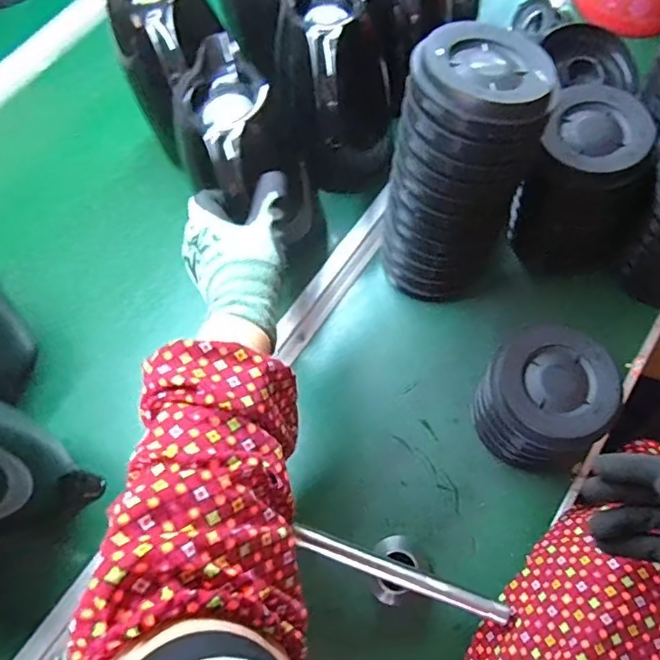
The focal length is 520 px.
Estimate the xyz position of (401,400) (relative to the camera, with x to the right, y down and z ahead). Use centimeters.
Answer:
(8.2, 8.0, 56.9)

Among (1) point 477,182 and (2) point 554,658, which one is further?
(1) point 477,182

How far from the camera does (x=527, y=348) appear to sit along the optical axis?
0.463 meters

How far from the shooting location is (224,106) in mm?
517

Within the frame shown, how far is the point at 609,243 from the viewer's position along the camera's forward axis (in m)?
0.555

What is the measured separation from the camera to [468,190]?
50.4 cm

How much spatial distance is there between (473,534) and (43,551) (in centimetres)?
46.3

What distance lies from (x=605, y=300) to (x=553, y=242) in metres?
0.096

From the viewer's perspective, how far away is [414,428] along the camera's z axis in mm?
553

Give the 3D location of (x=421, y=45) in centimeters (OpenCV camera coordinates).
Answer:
(7.8, -22.7, 43.5)

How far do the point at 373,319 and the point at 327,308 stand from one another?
0.181ft

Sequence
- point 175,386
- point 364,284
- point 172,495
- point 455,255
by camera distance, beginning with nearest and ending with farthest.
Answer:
point 172,495, point 175,386, point 455,255, point 364,284

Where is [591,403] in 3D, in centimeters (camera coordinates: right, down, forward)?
(23.5, 6.6, 43.3)

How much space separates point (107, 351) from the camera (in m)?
0.639

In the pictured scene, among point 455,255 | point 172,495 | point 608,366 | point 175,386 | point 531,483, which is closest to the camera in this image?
point 172,495

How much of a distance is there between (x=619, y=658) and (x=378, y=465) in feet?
0.909

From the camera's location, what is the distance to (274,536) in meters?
0.323

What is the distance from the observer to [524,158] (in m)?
0.509

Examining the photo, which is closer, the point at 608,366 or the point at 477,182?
the point at 608,366

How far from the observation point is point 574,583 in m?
0.387

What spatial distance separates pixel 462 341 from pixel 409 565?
250mm

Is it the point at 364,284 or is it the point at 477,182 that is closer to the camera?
the point at 477,182

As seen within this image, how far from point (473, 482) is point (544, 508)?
75mm
